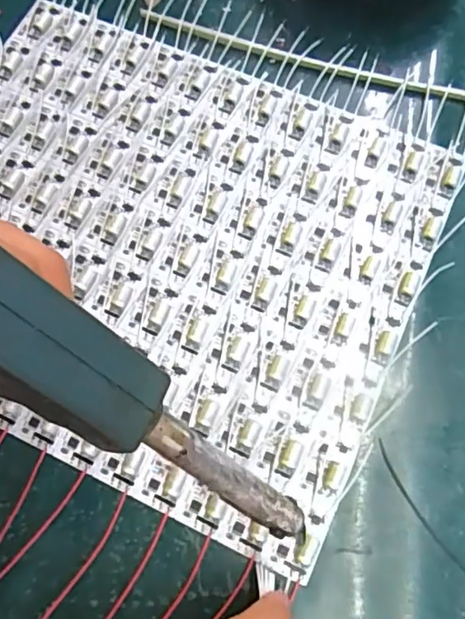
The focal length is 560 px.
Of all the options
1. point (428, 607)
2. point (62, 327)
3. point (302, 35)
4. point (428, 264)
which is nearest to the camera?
point (62, 327)

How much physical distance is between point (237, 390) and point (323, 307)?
6.3cm

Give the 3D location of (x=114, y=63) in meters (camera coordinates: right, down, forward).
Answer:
(-0.073, -0.152, 0.336)

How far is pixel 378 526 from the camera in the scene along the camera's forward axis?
27.0cm

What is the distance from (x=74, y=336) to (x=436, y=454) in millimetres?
200

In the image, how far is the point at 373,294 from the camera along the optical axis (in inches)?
11.66

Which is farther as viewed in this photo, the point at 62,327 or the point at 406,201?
the point at 406,201

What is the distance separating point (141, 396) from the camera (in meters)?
0.165

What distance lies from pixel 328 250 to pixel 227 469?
143mm

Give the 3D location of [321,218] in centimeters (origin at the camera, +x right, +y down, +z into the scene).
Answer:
(5.0, -5.1, 30.8)

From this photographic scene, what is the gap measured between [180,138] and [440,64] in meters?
0.168

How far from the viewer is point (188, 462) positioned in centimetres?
18.9

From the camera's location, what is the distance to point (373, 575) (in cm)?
26.5

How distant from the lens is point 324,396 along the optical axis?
28.0cm

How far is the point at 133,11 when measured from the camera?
13.93 inches

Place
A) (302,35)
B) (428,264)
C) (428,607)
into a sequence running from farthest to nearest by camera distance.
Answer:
1. (302,35)
2. (428,264)
3. (428,607)

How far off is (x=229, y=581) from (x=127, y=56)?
297mm

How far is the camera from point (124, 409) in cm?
16.1

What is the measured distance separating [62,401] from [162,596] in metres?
0.153

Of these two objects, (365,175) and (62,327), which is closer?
(62,327)

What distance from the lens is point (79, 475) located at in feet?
0.901

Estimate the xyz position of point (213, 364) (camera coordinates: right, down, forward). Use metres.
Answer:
(-0.010, 0.028, 0.288)
